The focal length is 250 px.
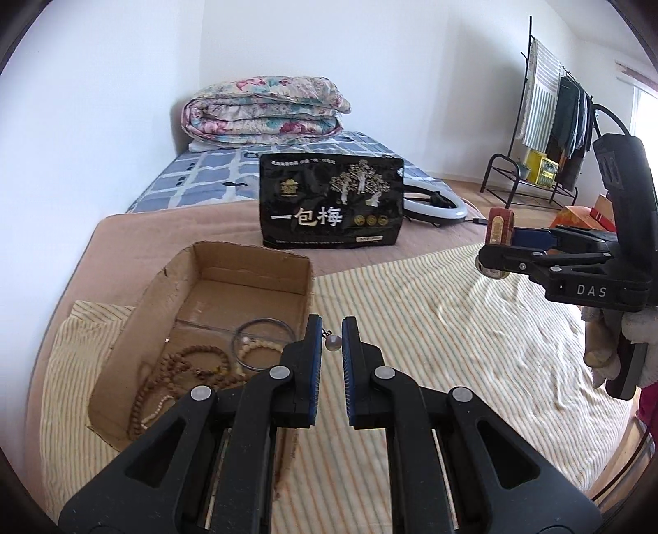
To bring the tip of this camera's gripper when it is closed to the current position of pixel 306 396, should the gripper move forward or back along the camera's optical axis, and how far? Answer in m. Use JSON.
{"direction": "back", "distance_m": 0.067}

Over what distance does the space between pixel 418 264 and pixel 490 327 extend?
15.9 centimetres

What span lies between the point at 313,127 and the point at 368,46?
82.4 centimetres

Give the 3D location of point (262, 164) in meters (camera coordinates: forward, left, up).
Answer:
(0.357, 0.101, 0.143)

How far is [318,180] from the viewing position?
0.382 m

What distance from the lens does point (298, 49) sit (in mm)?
1110

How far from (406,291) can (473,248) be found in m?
0.226

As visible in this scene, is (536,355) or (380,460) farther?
(536,355)

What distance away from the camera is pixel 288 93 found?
2.890 ft

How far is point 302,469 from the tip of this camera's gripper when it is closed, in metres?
0.154

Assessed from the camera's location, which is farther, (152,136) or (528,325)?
(152,136)

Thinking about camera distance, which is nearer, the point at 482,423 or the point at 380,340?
the point at 482,423

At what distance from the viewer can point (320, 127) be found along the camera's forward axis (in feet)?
3.423

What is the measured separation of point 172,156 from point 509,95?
8.444 feet

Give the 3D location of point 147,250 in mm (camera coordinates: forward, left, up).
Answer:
(367, 324, 14)

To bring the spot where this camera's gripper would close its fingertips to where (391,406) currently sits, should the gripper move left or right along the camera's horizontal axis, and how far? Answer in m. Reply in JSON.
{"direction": "right", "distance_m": 0.017}

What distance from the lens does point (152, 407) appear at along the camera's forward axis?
172 mm

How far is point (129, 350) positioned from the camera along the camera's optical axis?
6.98 inches

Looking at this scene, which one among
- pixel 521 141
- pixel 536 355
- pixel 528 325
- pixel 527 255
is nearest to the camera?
pixel 527 255

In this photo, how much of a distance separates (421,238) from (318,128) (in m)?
0.820

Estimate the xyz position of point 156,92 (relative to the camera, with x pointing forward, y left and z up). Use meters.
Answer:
(0.594, 0.621, 0.596)

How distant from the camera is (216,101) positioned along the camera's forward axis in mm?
816

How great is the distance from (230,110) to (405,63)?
122.3 cm

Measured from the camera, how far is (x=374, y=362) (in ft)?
0.260

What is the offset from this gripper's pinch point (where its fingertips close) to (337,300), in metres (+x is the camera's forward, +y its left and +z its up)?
(0.199, -0.010, -0.020)

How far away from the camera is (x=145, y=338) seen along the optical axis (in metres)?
0.205

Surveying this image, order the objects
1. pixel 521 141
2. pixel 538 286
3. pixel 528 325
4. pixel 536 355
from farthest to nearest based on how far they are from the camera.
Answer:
pixel 521 141 → pixel 538 286 → pixel 528 325 → pixel 536 355
